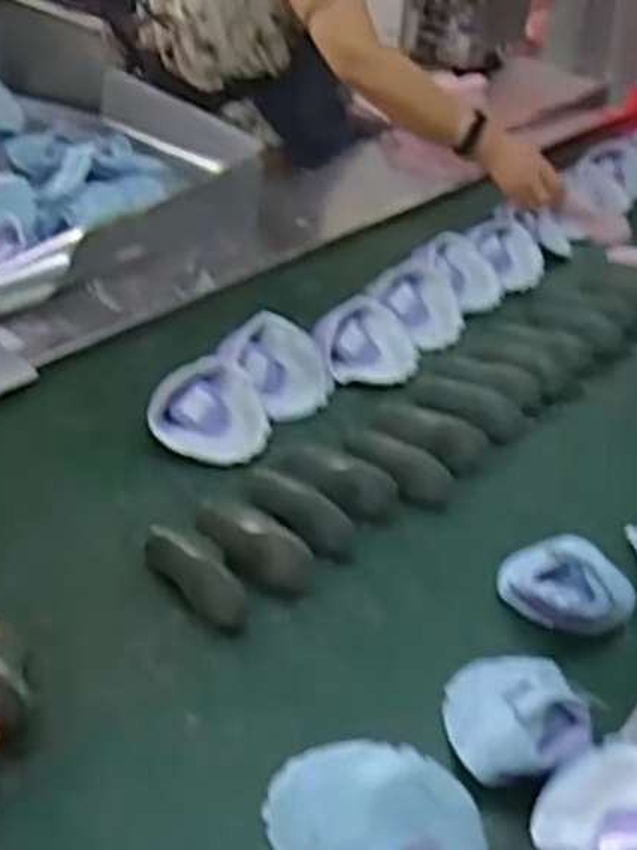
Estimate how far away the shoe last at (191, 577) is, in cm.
93.8
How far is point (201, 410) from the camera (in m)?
1.12
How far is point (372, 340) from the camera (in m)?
1.28
